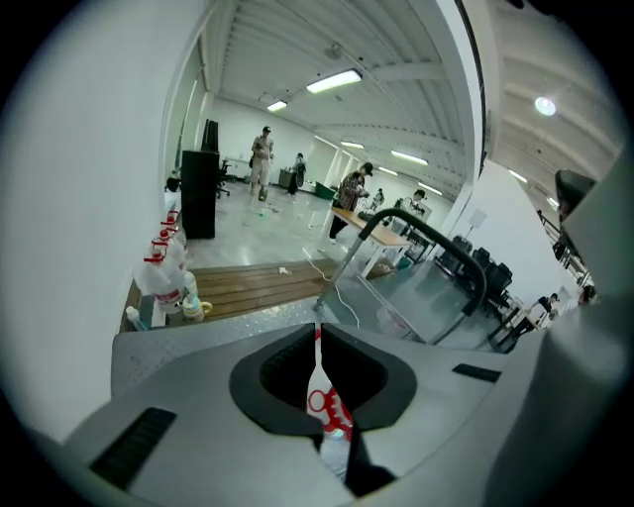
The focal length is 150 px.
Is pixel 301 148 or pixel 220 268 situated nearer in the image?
pixel 220 268

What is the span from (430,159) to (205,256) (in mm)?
5672

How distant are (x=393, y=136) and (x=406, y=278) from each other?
12.404 ft

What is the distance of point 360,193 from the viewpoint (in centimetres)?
240.4

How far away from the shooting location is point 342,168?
625.5 centimetres

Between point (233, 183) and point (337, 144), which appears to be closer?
point (233, 183)

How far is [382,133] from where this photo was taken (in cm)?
326.0

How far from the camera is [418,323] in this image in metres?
1.259

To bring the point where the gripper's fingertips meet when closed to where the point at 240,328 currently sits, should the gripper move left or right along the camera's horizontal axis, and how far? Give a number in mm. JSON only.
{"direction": "left", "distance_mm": 344}

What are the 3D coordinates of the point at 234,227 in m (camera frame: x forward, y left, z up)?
(2.182, 1.275, 0.392)

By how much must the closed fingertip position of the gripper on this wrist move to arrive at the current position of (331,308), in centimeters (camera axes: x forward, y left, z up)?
(103.1, -12.6, -40.1)

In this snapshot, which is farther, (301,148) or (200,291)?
(301,148)

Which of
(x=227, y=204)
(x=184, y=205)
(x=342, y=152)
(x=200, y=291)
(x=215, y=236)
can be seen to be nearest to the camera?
(x=200, y=291)

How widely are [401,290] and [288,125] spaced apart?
19.837ft

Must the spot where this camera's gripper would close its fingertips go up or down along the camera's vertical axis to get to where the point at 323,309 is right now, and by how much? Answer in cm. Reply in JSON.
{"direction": "down", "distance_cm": 28.8}

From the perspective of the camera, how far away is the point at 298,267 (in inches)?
67.31

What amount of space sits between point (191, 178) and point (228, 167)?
3858 millimetres

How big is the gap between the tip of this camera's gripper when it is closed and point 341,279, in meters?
0.606

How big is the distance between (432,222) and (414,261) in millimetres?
3721

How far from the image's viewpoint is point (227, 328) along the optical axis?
56.4cm

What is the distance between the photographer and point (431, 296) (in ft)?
5.967

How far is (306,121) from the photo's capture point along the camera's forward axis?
4.408 m

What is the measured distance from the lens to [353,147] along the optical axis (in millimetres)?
5626

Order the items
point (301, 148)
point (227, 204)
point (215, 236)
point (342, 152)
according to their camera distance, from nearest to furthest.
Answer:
point (215, 236) → point (227, 204) → point (301, 148) → point (342, 152)

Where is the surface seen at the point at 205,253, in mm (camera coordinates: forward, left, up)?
(1496, 1259, -13)

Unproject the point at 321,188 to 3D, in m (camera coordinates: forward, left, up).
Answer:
(6.397, -0.311, 2.861)

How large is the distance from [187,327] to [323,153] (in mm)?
6922
